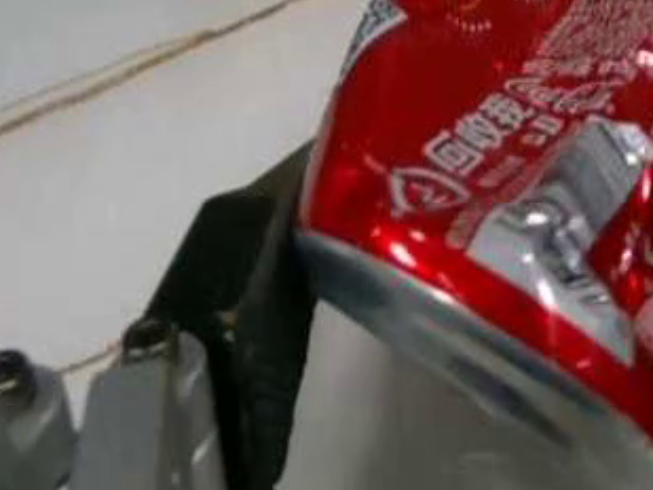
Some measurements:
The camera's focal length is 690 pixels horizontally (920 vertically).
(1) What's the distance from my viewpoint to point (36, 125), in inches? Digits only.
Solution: 8.8
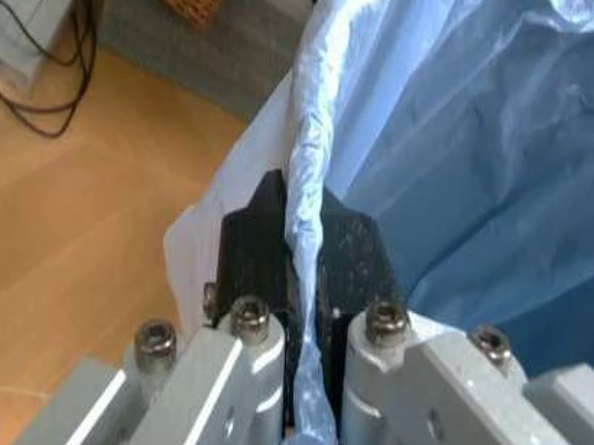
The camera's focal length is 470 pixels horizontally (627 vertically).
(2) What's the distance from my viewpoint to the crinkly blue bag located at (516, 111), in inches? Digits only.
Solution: 8.0
